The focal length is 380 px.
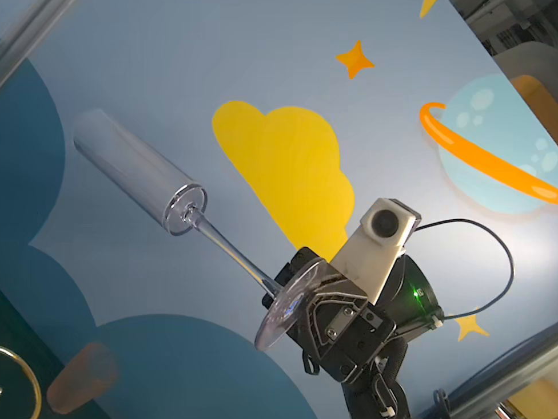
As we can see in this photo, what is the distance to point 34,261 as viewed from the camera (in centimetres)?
68.9

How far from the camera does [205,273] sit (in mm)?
723

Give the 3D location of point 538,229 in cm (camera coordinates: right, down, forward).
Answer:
(44.1, 3.3, 76.1)

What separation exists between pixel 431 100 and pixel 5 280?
0.855m

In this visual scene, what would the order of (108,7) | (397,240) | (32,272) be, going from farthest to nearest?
(32,272)
(108,7)
(397,240)

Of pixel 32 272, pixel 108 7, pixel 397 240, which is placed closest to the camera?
pixel 397 240

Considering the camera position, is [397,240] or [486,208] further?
[486,208]

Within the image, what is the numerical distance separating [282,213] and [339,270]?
14.22 inches

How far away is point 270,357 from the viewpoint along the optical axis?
2.508ft

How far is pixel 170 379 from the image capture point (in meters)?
0.755

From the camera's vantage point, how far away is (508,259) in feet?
2.514

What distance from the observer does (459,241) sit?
752mm

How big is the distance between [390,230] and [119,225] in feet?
1.720

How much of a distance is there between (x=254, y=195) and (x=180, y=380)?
0.383 m

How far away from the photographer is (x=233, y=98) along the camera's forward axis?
672mm

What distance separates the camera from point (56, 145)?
2.153ft

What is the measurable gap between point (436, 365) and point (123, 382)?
2.020 feet

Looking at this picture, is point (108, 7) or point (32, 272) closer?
point (108, 7)

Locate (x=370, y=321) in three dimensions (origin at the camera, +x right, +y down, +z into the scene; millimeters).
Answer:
(72, 87, 336)

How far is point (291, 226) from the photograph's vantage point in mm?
721

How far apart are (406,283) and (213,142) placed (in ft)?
1.321

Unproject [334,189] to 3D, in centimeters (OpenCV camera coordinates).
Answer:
(9.1, -3.2, 71.6)
